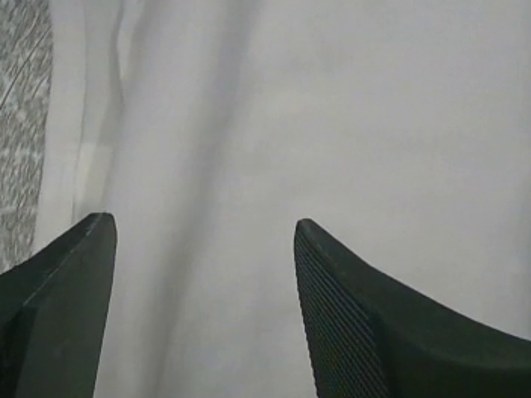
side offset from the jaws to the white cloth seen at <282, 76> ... 3.2cm right.
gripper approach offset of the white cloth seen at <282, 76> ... 9.8cm.
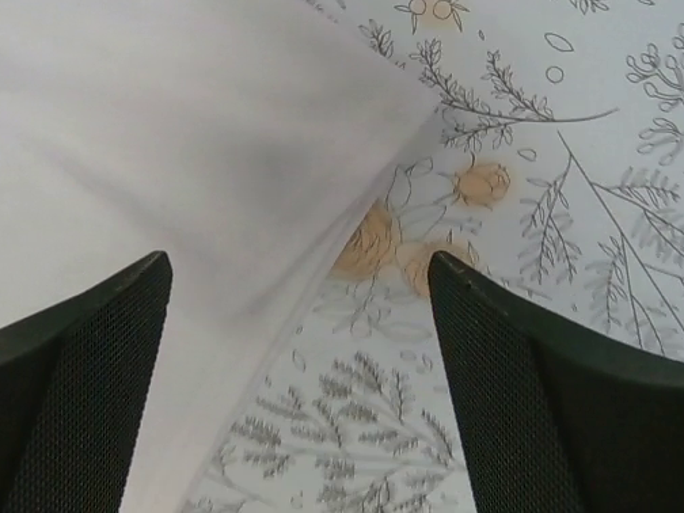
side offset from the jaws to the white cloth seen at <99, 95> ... 8.0cm left.
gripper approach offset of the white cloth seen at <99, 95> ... 8.4cm.
